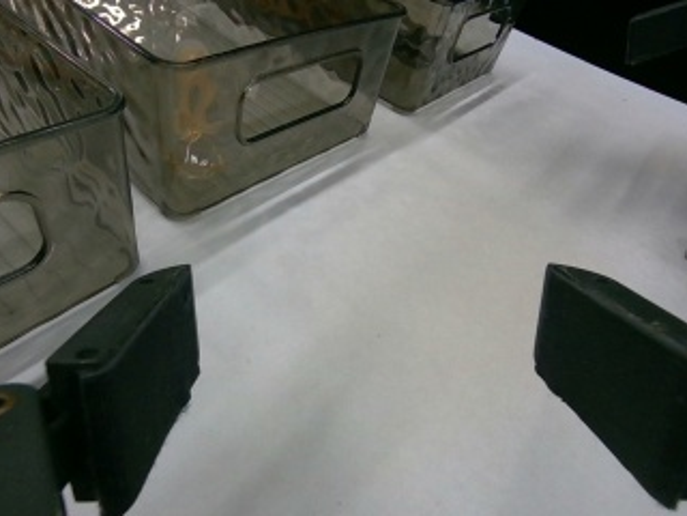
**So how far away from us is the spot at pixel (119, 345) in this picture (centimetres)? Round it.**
approximately 7 cm

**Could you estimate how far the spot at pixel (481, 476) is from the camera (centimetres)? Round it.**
approximately 16 cm

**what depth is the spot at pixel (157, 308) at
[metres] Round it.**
approximately 0.08 m

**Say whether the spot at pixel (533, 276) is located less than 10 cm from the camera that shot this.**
no

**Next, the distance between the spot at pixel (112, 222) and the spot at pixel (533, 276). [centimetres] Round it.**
approximately 20 cm

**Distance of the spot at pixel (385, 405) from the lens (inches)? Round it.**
approximately 7 in

